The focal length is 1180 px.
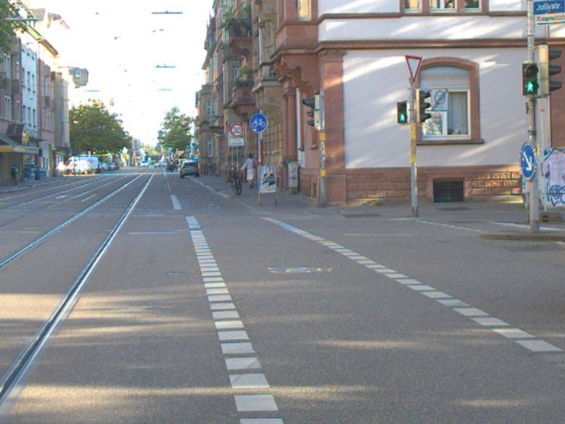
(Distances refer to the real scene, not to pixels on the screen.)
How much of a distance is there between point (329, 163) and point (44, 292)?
2286 centimetres

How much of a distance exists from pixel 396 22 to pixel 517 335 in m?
27.4

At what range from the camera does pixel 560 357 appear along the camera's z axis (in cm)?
901

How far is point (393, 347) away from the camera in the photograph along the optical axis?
943 cm

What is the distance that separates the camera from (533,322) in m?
10.8

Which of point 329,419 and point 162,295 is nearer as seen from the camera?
point 329,419

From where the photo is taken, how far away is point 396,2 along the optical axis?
3656 centimetres

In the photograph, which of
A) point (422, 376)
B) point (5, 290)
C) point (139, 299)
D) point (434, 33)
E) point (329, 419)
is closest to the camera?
point (329, 419)

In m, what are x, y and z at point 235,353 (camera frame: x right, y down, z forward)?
(-0.37, 1.05, 9.26)

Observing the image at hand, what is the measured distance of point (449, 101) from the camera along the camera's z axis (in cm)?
3755

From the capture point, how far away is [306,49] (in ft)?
124

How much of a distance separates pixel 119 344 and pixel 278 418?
3.09 metres

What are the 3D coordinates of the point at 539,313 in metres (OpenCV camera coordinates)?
(2.48, 0.93, 11.49)

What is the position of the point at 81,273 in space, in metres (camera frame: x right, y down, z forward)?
(-2.87, 0.83, 16.74)

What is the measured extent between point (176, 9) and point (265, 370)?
54.5 meters

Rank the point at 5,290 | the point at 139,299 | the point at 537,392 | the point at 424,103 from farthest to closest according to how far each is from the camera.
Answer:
1. the point at 424,103
2. the point at 5,290
3. the point at 139,299
4. the point at 537,392

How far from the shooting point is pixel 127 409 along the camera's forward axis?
7.32 metres

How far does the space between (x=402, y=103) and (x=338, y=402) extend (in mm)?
24514

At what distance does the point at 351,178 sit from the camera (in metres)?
36.6

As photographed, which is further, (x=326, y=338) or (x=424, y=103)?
(x=424, y=103)

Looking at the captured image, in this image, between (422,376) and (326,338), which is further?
(326,338)

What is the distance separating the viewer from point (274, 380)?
318 inches

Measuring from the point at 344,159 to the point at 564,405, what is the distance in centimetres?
2934
